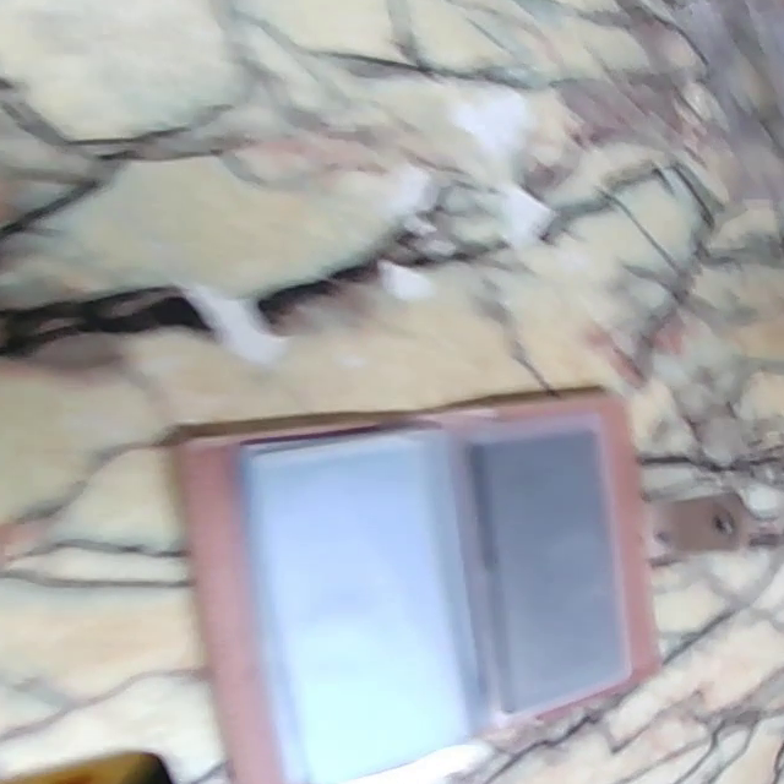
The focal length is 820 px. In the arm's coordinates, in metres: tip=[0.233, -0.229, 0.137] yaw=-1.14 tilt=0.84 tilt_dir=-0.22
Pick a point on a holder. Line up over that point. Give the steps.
Holder: pixel (413, 595)
Where the gripper would land: (174, 644)
Error right in the picture ≈ 0.067 m
Error up in the picture ≈ 0.013 m
Picture right, in the arm's axes = (cos(yaw), sin(yaw)) = (cos(-1.14), sin(-1.14)) = (0.418, -0.909)
Picture up, in the arm's axes = (-sin(yaw), cos(yaw)) = (0.909, 0.418)
Move = error right × picture right + error up × picture up = 0.067 × (0.418, -0.909) + 0.013 × (0.909, 0.418) = (0.040, -0.055) m
Target = tip + move = (0.233, -0.229) + (0.040, -0.055) = (0.273, -0.284) m
Distance to move = √(0.040² + (-0.055)²) = 0.068 m
Lined up before moving (within 0.02 m)? 0.068 ≥ 0.02, so no
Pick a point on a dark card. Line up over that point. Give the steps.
Dark card: pixel (542, 572)
Where the gripper would land: (174, 644)
Error right in the picture ≈ 0.113 m
Error up in the picture ≈ 0.019 m
Picture right, in the arm's axes = (cos(yaw), sin(yaw)) = (cos(-1.14), sin(-1.14)) = (0.418, -0.909)
Picture up, in the arm's axes = (-sin(yaw), cos(yaw)) = (0.909, 0.418)
Move = error right × picture right + error up × picture up = 0.113 × (0.418, -0.909) + 0.019 × (0.909, 0.418) = (0.065, -0.095) m
Target = tip + move = (0.233, -0.229) + (0.065, -0.095) = (0.298, -0.324) m
Distance to move = √(0.065² + (-0.095)²) = 0.115 m
Lined up before moving (within 0.02 m)? 0.115 ≥ 0.02, so no
